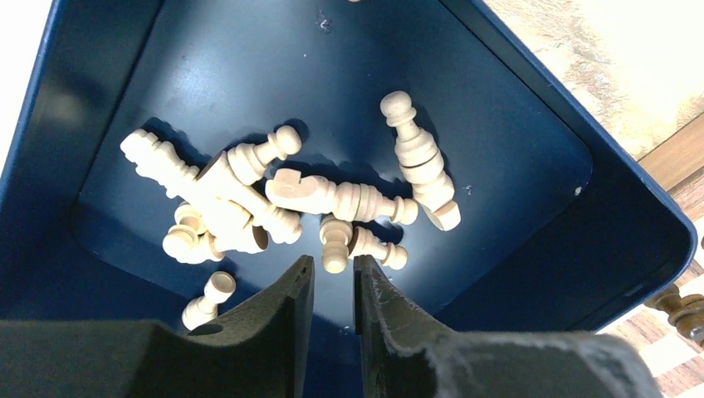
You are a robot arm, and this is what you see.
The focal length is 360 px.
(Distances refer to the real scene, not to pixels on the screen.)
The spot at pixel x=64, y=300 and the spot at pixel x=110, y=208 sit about 4 cm from each other.
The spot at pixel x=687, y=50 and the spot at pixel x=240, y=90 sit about 17 cm from each other.
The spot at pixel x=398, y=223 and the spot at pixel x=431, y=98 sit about 6 cm from each other.
